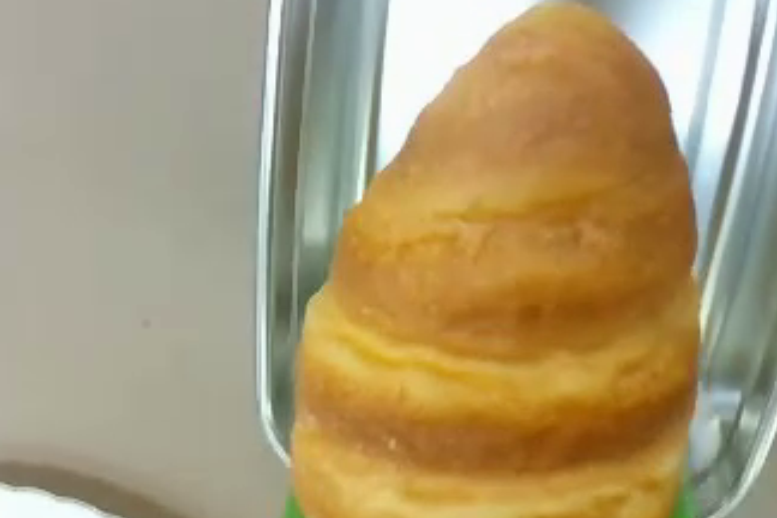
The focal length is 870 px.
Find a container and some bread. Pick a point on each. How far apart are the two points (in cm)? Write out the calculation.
Container: at (300, 133), depth ≈ 19.7 cm
Bread: at (497, 370), depth ≈ 10.1 cm
Offset across the image ≈ 5.6 cm
Depth offset = 19.7 - 10.1 = 9.6 cm
Straight-line distance = √(offset across the image² + depth offset²) = √(5.6² + 9.6²) = 11.1 cm
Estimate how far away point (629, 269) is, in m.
0.101
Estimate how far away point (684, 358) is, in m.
0.110
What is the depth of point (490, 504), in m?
0.103
